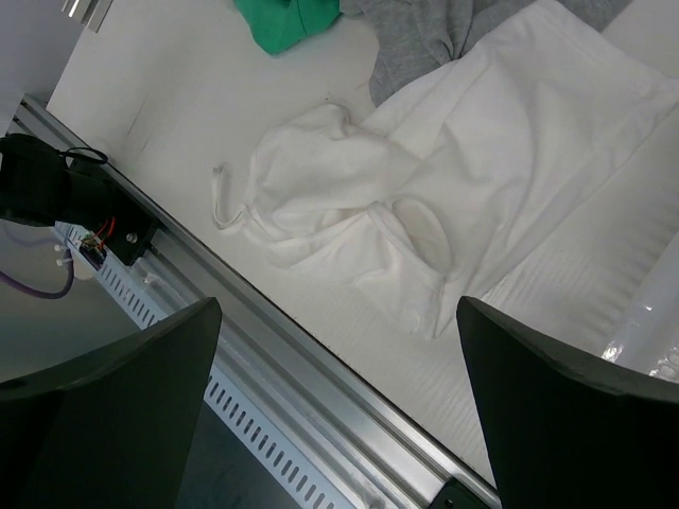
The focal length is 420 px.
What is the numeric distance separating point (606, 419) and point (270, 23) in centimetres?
46.6

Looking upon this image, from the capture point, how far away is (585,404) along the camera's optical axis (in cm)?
7.3

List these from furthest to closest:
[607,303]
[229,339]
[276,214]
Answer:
[229,339] → [276,214] → [607,303]

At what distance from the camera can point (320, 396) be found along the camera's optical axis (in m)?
0.379

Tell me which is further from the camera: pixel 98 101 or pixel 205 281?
pixel 98 101

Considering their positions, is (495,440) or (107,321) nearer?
(495,440)

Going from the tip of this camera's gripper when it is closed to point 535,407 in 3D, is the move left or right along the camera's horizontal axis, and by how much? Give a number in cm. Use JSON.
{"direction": "right", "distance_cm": 4.5}

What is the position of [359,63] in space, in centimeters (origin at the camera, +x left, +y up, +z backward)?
(-1.8, 19.4, -40.7)

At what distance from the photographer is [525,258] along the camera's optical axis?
0.321 m

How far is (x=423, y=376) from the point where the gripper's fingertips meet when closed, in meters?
0.221

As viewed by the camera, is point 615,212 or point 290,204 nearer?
point 615,212

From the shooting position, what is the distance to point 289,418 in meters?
0.390

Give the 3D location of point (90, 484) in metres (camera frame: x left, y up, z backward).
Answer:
(0.047, -0.042, -0.076)

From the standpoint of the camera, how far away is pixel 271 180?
42.9 centimetres

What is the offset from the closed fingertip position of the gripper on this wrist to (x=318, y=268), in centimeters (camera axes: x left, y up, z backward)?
(1.9, 0.9, -23.3)

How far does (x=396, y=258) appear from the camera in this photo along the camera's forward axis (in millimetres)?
361

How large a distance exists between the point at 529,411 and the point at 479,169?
0.925ft

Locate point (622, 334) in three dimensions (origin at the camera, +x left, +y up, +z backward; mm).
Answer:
(-139, -37, -203)

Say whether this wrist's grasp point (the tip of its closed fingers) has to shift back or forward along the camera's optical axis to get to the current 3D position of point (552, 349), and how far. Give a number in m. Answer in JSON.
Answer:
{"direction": "back", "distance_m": 0.054}

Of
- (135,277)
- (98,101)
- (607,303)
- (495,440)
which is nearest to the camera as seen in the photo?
(495,440)

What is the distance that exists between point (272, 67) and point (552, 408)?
1.500ft

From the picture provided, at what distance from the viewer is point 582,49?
321 mm

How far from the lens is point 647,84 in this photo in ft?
0.984

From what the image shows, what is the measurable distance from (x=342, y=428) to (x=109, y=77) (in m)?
0.566

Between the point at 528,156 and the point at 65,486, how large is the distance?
0.347 meters

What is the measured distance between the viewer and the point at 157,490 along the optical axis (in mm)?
102

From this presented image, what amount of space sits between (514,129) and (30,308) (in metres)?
0.664
